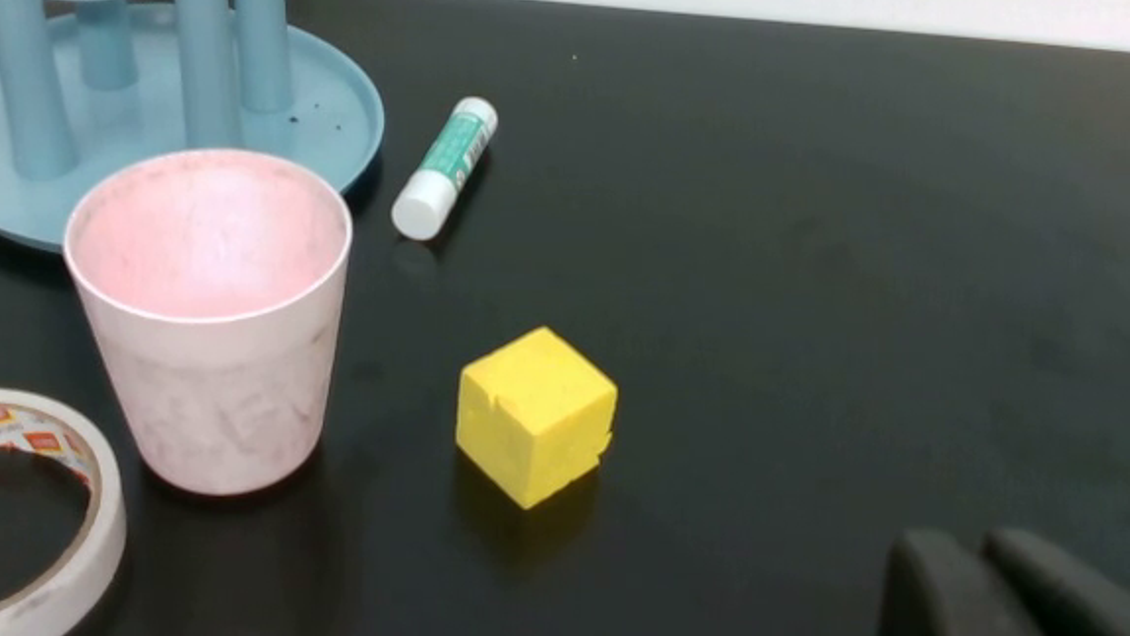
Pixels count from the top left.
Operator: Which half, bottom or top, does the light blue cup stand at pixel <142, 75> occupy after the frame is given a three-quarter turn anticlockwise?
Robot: top
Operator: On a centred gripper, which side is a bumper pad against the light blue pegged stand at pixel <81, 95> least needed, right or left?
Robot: right
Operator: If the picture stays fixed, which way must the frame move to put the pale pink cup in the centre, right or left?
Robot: left
